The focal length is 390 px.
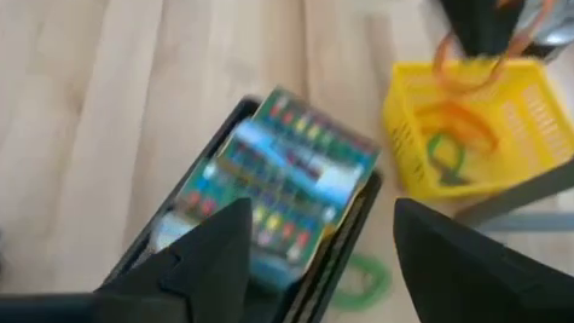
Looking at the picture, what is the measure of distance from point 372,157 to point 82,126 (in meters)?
0.222

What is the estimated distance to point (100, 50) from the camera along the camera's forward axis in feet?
1.087

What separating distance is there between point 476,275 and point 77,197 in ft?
0.908

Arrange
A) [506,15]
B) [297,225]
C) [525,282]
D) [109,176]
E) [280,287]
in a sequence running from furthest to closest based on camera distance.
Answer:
1. [109,176]
2. [280,287]
3. [297,225]
4. [506,15]
5. [525,282]

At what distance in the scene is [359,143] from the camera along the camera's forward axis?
22.2cm

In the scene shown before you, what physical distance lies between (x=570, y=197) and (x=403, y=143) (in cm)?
18.7

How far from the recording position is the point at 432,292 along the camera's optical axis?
8.7cm

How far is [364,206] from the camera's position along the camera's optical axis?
0.842ft

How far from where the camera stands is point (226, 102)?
33.4 centimetres

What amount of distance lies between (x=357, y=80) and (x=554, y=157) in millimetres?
183

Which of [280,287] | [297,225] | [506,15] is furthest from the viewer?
[280,287]

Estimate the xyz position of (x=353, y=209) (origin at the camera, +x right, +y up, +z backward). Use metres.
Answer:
(0.044, -0.032, -0.261)

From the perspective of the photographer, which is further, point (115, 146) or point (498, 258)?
point (115, 146)

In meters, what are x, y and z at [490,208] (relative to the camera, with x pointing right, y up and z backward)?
(0.150, -0.035, -0.287)

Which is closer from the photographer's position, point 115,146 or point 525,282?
point 525,282

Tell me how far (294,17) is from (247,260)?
1.113 feet

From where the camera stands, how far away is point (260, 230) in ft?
0.631

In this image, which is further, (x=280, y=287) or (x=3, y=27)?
(x=3, y=27)

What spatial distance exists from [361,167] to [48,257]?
21.1 cm

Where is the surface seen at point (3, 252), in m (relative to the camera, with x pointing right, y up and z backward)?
(-0.184, -0.058, -0.256)

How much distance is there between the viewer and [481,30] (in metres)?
0.146

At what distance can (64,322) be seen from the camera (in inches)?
1.41

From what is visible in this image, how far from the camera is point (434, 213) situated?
9.5cm
